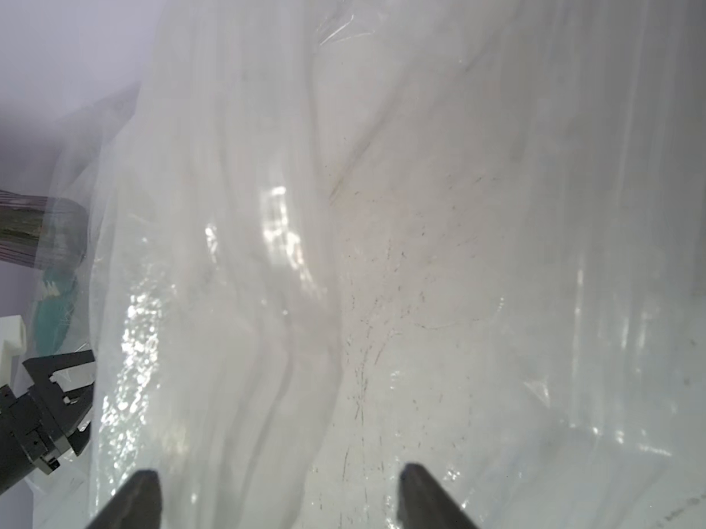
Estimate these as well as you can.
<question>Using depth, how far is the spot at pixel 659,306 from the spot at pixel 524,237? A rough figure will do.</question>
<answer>My estimate is 2 inches.</answer>
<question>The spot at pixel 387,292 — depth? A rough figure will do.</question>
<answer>The spot at pixel 387,292 sits about 10 inches away.</answer>
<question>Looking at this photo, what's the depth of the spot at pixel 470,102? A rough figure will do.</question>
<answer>Roughly 9 inches from the viewpoint.</answer>
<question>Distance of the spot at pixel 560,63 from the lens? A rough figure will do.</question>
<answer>Depth: 8 inches.</answer>
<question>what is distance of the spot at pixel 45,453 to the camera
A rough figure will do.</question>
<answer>The camera is 11 inches from the spot at pixel 45,453.</answer>
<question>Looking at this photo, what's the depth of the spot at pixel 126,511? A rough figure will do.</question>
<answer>I'd say 3 inches.</answer>
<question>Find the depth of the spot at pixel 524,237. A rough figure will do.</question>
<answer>The camera is 8 inches from the spot at pixel 524,237.</answer>
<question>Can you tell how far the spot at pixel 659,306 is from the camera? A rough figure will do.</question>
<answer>7 inches.</answer>
